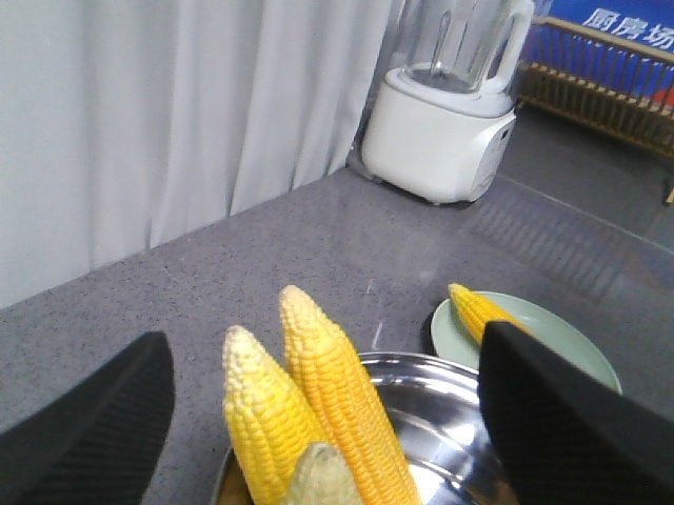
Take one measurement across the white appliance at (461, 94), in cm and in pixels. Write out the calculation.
Physical span: about 20.1 cm
Edges: (388, 71), (513, 111)
Apparent span = sqrt((513 - 388)^2 + (111 - 71)^2) = 131 px
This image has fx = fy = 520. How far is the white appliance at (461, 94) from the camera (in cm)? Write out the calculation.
Depth = focal length * physical span / apparent span = 520 * 20.1 / 131 = 79.8 cm
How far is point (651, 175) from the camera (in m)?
1.22
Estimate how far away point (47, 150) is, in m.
0.45
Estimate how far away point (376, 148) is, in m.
0.83
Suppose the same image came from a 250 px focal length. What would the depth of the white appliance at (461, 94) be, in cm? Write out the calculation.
Depth = focal length * physical span / apparent span = 250 * 20.1 / 131 = 38.4 cm
